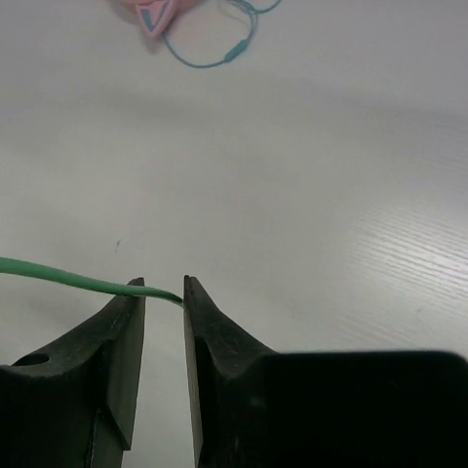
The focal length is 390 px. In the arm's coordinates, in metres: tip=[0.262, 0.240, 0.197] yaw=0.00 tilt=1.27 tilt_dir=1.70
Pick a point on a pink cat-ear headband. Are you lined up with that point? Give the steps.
Pink cat-ear headband: at (154, 14)
Where the gripper would land if lowered straight down: (256, 334)
Gap right in the picture ≈ -0.069 m
Gap up in the picture ≈ 0.322 m
Picture right, in the arm's axes = (cos(yaw), sin(yaw)) = (cos(0.00), sin(0.00)) = (1.000, 0.000)
Picture up, in the arm's axes = (-sin(yaw), cos(yaw)) = (0.000, 1.000)
Move = gap right × picture right + gap up × picture up = -0.069 × (1.000, 0.000) + 0.322 × (0.000, 1.000) = (-0.069, 0.322) m
Target = tip + move = (0.262, 0.240) + (-0.069, 0.322) = (0.193, 0.562) m
Distance to move = √((-0.069)² + 0.322²) = 0.329 m
Lined up (within 0.02 m)? 0.329 ≥ 0.02, so no
